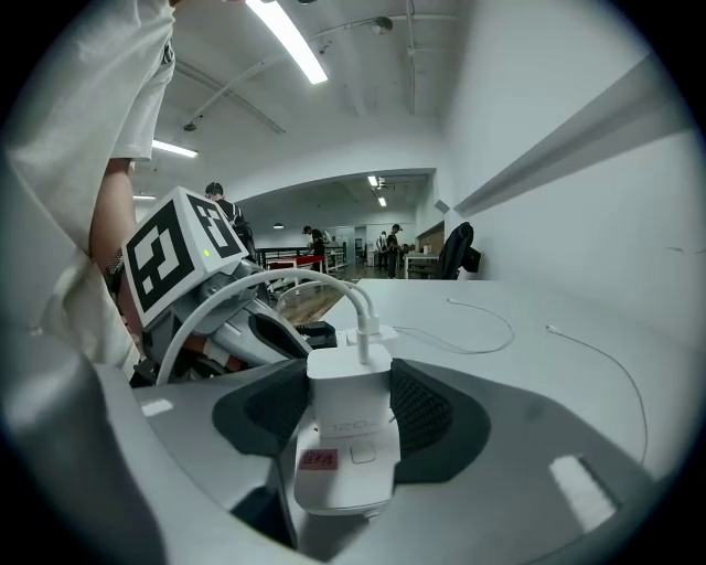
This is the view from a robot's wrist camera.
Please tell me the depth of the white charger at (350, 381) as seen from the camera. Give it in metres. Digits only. 0.09
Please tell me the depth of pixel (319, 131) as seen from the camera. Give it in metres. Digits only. 2.50
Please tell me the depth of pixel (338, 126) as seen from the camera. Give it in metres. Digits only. 2.39
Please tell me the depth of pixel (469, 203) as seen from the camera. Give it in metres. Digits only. 1.74
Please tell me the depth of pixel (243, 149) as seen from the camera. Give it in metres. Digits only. 2.92
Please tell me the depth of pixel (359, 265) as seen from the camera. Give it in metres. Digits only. 5.28
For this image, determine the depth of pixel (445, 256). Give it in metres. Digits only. 1.64
